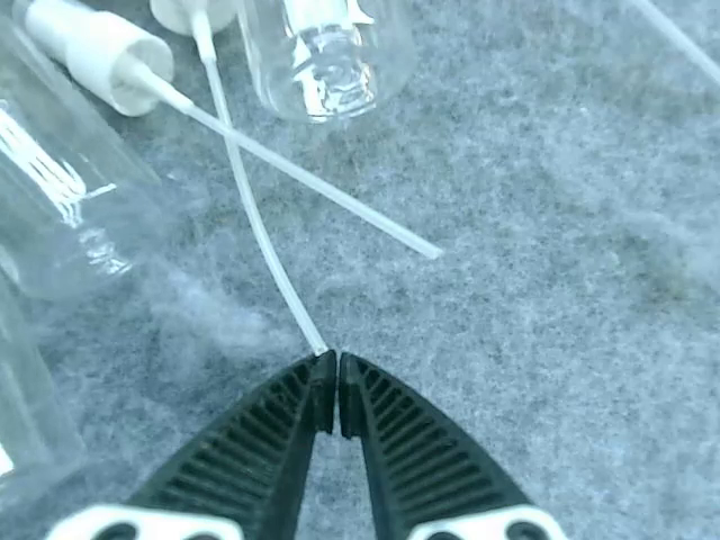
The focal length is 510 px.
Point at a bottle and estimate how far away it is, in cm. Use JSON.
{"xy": [326, 59], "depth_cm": 15.0}
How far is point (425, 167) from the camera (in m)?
0.147
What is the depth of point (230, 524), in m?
0.072
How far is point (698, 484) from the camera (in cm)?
13.3
